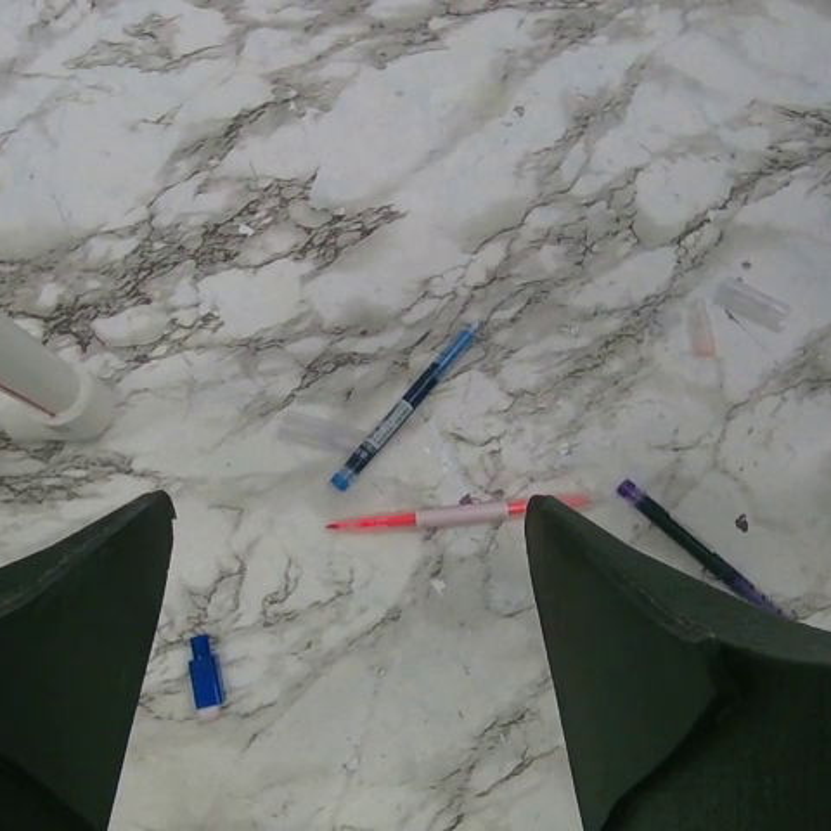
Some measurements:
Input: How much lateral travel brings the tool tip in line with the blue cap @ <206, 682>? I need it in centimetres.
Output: 7.5 cm left to line up with the blue cap @ <206, 682>.
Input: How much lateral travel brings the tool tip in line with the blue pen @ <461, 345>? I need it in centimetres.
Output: 5.2 cm right to line up with the blue pen @ <461, 345>.
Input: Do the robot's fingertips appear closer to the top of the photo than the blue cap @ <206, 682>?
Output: Yes.
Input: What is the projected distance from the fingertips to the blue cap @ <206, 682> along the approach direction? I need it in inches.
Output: 1.2 in or so.
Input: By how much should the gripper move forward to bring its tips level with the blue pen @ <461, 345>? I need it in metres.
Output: Close to 0.191 m.
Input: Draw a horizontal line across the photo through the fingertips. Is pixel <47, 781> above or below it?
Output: Pixel <47, 781> appears below the fingertips in the photo.
